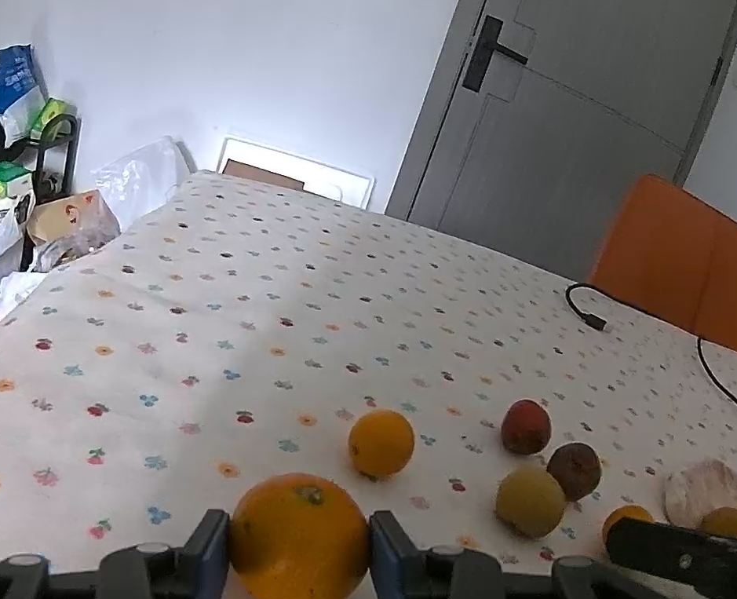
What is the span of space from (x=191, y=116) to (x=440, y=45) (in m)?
0.754

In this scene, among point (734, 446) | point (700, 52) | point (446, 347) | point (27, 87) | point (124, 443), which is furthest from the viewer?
point (700, 52)

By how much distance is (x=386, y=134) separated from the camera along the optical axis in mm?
1686

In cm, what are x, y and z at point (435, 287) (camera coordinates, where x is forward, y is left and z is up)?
(42.5, -4.8, 0.9)

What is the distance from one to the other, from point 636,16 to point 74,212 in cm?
177.9

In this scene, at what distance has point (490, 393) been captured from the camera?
30.6cm

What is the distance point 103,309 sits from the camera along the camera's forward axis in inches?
9.93

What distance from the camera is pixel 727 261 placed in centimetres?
81.1

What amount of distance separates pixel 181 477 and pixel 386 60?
161.3 centimetres

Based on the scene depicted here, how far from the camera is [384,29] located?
156.6 cm

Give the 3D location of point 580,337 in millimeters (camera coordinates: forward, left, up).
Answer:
(441, -167, -26)

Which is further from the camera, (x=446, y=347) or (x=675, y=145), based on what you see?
(x=675, y=145)

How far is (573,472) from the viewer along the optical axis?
0.234m

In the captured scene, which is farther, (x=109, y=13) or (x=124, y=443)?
(x=109, y=13)

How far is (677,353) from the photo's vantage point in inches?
20.56

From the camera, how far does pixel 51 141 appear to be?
1.480 meters

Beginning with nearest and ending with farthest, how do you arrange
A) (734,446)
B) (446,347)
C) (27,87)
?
(446,347) < (734,446) < (27,87)

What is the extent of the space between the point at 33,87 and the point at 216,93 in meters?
0.555

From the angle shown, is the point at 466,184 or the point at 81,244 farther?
the point at 466,184

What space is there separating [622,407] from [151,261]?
30.3 centimetres

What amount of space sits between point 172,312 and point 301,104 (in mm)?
1496

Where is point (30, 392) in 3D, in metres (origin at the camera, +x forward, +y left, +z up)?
(0.186, 0.122, -0.031)

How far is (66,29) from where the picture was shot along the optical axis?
1.505 metres
